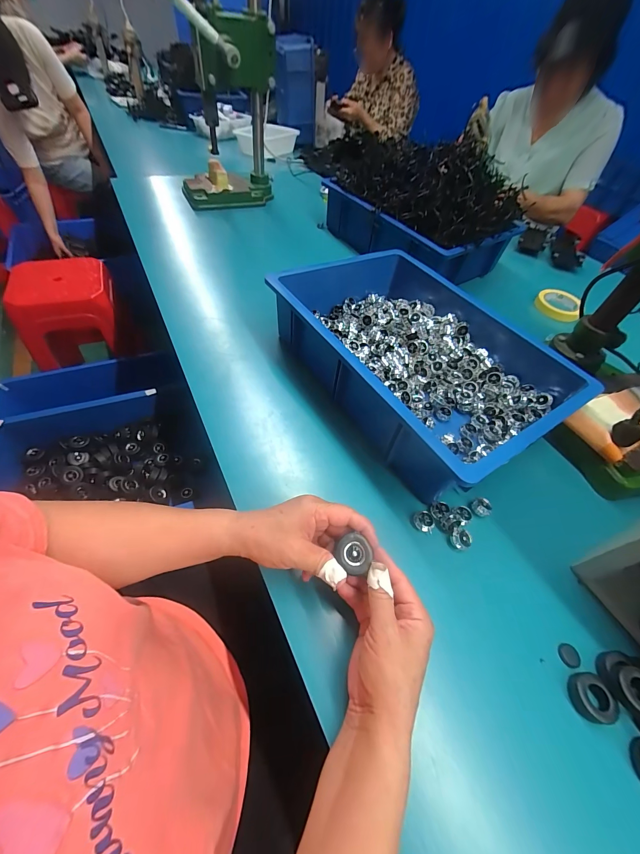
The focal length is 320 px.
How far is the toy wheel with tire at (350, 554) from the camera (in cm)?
31.0
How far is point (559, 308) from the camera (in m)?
0.80
